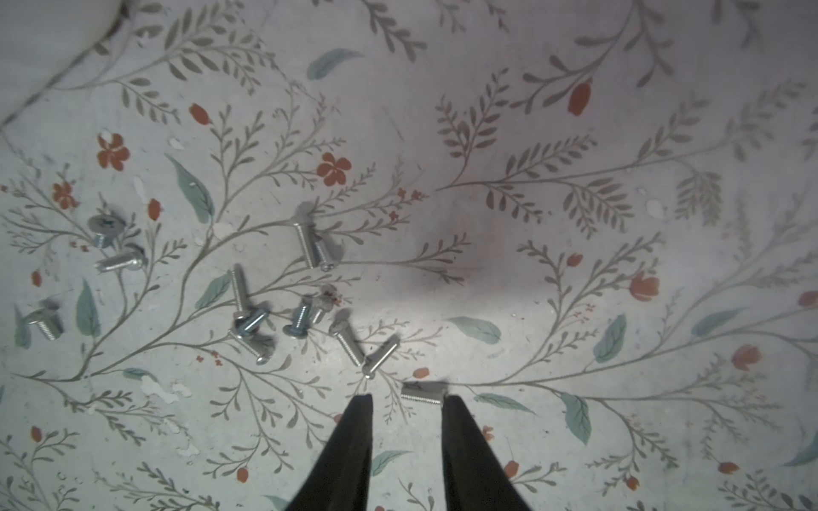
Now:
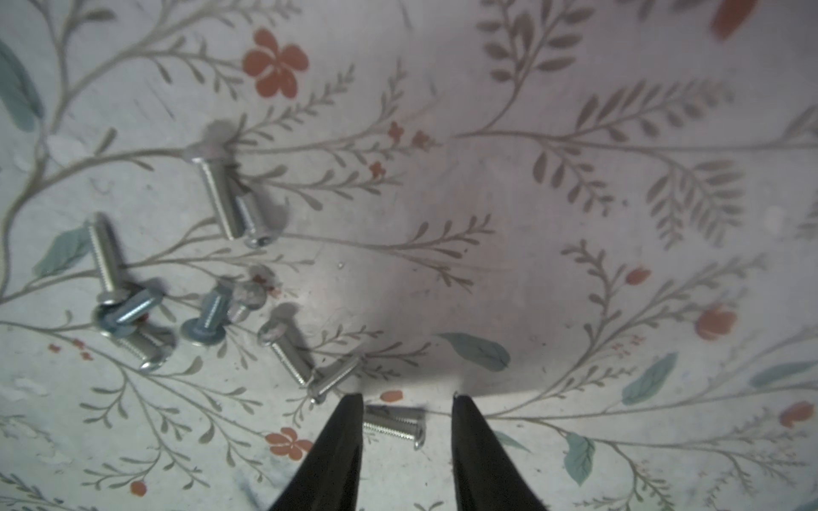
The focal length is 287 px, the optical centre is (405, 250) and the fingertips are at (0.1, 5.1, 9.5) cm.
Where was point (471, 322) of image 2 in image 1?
[467, 307]
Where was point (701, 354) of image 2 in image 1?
[643, 313]
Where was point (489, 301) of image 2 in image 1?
[477, 291]
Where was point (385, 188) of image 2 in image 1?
[399, 225]
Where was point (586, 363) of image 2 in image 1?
[558, 330]
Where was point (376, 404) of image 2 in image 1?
[410, 380]
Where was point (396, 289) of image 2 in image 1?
[413, 290]
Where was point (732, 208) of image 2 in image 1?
[622, 206]
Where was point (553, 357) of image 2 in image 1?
[532, 328]
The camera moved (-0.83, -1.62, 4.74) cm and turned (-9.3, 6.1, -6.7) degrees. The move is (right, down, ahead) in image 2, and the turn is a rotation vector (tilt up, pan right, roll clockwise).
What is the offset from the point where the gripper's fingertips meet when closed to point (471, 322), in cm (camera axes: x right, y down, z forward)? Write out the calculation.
Same point in image 1: (467, 307)
Lens distortion: small
Corrected for the turn = (467, 307) rotated by (9.3, -6.1, 6.7) degrees = (431, 264)
Disparity in y = 264 − 322 = -58 px
Pixels from centre = 264 − 250 = 14 px
Depth = (focal length × move down − pixels from centre × move ahead) ÷ disparity = (287 × (-1.62) − 14 × 4.74) ÷ (-58) = (-464.94 − 66.36) ÷ (-58) = -531.3 ÷ (-58) = 9.2 cm
Right of the camera = (x − centre x) × depth ÷ focal length = (471 − 405) × 9.2 ÷ 287 = 2.1 cm
Down from the camera = (y − centre y) × depth ÷ focal length = (322 − 250) × 9.2 ÷ 287 = 2.3 cm
From the fingertips = (right, down, depth) − fingertips = (2.1, 2.3, 9.2) − (0.1, 5.1, 9.5) = (2.0, -2.8, -0.3) cm
Would closing now pinch that exact spot? no
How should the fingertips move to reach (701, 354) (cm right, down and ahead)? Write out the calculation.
Same point in image 1: (643, 313)
Lens distortion: small
Corrected for the turn = (643, 313) rotated by (9.3, -6.1, 6.7) degrees = (585, 285)
Disparity in x = 585 − 701 = -116 px
Pixels from centre = 585 − 405 = 180 px
Depth = (focal length × move right − pixels from centre × move ahead) ÷ disparity = (287 × (-0.83) − 180 × 4.74) ÷ (-116) = (-238.21 − 853.2) ÷ (-116) = -1091.41 ÷ (-116) = 9.4 cm
Right of the camera ≈ 9.7 cm
Down from the camera ≈ 3.2 cm
From the fingertips = (right, down, depth) − fingertips = (9.7, 3.2, 9.4) − (0.1, 5.1, 9.5) = (9.6, -1.9, -0.1) cm
Would closing now pinch that exact spot? no
